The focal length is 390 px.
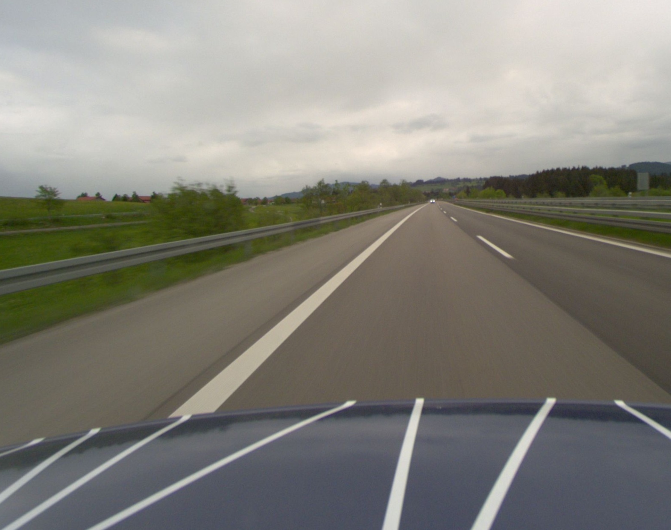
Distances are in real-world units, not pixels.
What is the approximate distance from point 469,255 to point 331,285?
4.85m

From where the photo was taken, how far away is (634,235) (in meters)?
10.8

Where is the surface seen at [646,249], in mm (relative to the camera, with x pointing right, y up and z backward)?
(8865, 306, -9623)

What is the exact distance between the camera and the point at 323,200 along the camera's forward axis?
5934 cm

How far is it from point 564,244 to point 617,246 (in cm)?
163

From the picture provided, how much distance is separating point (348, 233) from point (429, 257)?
33.1 ft

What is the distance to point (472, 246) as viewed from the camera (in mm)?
12728

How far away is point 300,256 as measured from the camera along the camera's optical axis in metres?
12.9

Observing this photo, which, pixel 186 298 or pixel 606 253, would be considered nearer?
pixel 186 298

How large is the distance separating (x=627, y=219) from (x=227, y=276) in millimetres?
14785

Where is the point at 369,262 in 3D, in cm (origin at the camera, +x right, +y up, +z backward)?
(97, 8, -1073)

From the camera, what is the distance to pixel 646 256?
8.93 metres

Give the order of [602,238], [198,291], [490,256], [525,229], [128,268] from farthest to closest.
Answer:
[525,229] → [602,238] → [490,256] → [198,291] → [128,268]

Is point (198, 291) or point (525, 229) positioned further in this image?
point (525, 229)

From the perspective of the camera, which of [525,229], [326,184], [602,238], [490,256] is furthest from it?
[326,184]

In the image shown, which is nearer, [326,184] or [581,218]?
[581,218]

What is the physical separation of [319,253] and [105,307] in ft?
21.0

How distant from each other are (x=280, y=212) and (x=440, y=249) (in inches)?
990

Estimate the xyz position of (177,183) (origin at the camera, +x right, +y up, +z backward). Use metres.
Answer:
(-9.42, 5.12, -26.12)

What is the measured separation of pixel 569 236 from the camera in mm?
14089

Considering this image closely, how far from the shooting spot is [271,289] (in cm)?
825

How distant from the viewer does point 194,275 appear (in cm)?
1019

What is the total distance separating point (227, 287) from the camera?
8.84 metres
